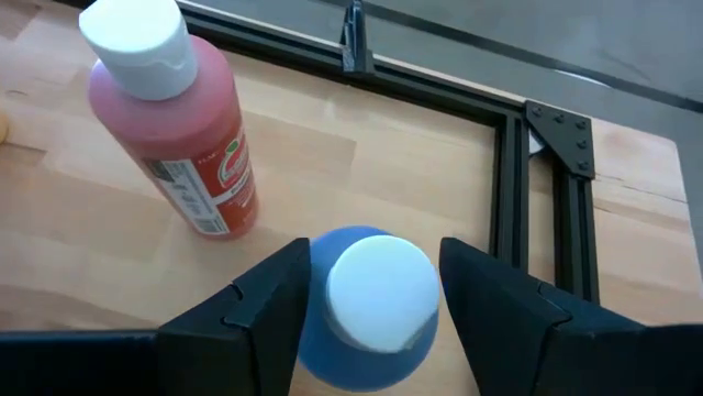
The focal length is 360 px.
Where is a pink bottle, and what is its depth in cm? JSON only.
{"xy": [162, 92], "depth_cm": 11.4}
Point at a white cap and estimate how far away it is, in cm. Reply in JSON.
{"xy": [133, 29], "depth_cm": 10.1}
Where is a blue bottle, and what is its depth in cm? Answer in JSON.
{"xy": [369, 328], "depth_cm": 7.9}
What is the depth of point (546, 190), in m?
0.292
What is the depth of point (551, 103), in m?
1.510
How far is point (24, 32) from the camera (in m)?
0.277
